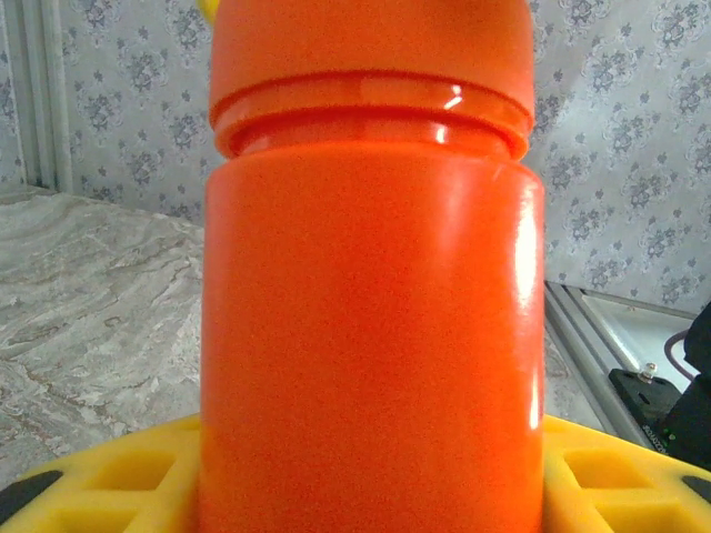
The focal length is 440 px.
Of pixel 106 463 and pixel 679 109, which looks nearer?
pixel 106 463

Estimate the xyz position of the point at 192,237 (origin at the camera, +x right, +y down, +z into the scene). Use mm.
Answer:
(-206, -37, 534)

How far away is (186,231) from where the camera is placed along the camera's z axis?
1.779 feet

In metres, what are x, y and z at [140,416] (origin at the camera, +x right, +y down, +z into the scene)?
(-0.148, 0.100, 0.289)

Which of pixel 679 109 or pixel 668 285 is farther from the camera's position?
pixel 668 285

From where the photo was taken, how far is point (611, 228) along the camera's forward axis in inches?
24.43

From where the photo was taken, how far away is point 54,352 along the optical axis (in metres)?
0.32

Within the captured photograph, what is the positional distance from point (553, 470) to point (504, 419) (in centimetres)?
1.7

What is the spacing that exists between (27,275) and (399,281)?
0.46 metres

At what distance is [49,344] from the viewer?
327 mm

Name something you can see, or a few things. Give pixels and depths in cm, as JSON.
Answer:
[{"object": "bottle", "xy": [372, 322], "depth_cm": 4.9}]

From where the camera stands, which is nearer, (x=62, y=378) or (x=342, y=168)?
(x=342, y=168)

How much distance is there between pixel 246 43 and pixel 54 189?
2.335 ft

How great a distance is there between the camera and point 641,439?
1.238 ft

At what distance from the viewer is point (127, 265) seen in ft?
1.46

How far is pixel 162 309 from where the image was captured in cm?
39.6

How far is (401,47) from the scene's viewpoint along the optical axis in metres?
0.05

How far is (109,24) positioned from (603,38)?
612 mm
